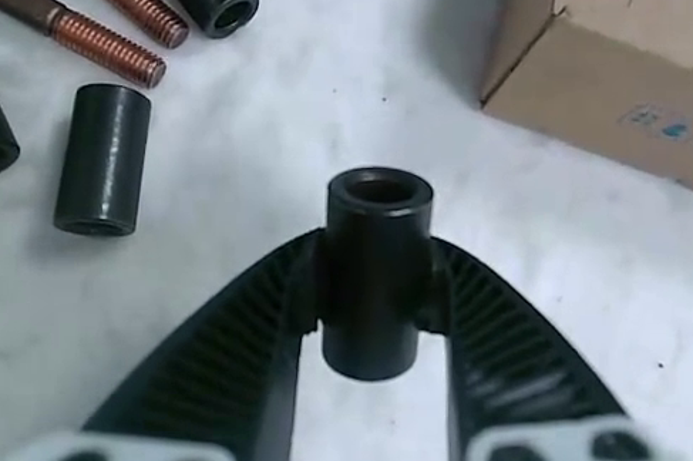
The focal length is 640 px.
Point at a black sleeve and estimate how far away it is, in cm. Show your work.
Pixel: (379, 238)
Opposite edges: (376, 166), (385, 378)
Size in pixels = sqrt((385 - 376)**2 + (378 - 166)**2) = 212 px
Physical size ~ 4.0 cm
Distance from the camera = focal length * physical size / size in pixels = 640 * 4.0 / 212 = 12.1 cm
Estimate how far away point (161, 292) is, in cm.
14.8
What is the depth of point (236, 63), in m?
0.17
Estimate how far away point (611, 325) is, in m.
0.15
